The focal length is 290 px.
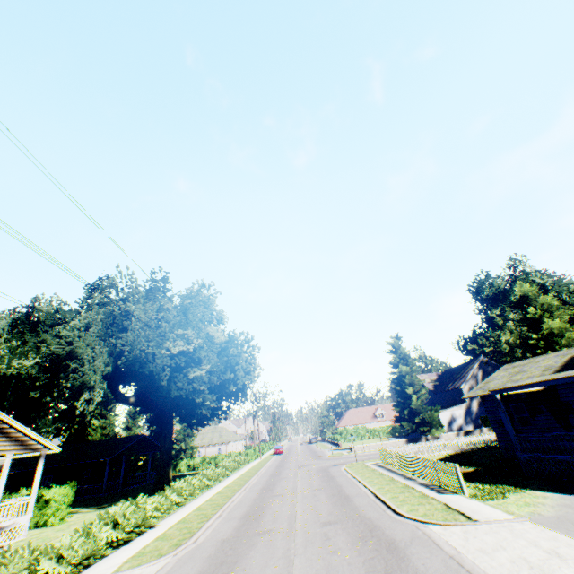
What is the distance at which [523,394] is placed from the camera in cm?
2000

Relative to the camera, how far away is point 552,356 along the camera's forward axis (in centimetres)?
2180

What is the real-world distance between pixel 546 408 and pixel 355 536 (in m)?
16.7

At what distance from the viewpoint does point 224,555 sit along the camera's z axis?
10.2 metres

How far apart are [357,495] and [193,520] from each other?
357 inches

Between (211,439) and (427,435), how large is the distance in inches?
2104

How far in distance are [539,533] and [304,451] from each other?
175 feet

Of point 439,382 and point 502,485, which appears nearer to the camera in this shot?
point 502,485

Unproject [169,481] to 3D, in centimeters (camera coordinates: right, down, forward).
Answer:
(-1160, 1925, 2845)

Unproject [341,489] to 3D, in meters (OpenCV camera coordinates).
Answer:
(3.49, 13.01, 18.47)

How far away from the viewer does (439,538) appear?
923 cm

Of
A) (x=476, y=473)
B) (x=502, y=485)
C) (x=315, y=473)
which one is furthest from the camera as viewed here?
(x=315, y=473)

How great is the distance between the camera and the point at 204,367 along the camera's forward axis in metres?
26.3

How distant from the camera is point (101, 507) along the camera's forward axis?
79.1ft

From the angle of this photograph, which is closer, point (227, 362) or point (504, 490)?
point (504, 490)

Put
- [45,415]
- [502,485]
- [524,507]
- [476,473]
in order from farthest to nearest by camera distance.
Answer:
[45,415]
[476,473]
[502,485]
[524,507]

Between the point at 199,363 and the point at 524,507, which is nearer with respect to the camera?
the point at 524,507

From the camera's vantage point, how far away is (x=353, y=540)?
10.0 meters

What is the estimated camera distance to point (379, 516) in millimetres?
12289

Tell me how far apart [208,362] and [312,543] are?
743 inches

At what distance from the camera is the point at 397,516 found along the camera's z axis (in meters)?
11.9

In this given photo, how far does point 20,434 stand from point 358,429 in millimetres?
65363

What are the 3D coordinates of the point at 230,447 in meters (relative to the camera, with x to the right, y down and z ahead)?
(-14.23, 40.21, 71.69)
